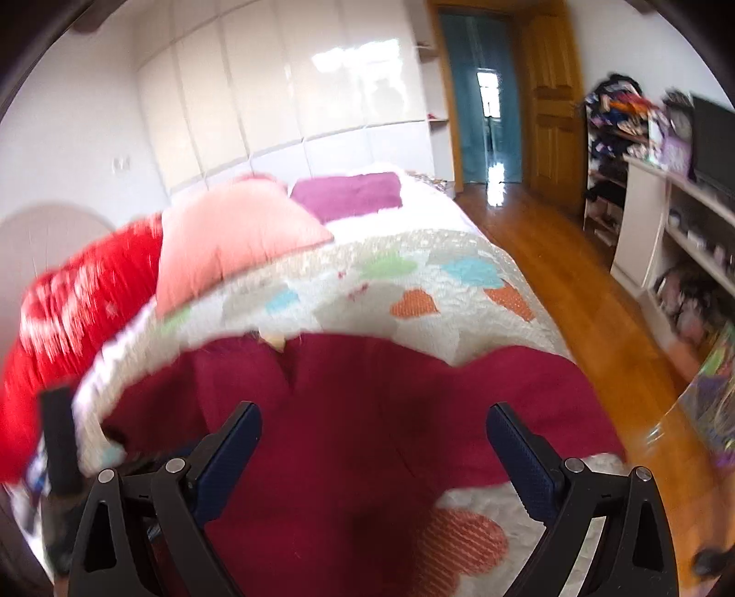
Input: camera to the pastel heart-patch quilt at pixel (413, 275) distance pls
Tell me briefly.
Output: That's 0.399 m.
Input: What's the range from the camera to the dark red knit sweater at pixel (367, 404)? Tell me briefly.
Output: Close to 0.248 m.
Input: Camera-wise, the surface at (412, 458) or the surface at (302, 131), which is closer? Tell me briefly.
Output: The surface at (412, 458), by the look of it.
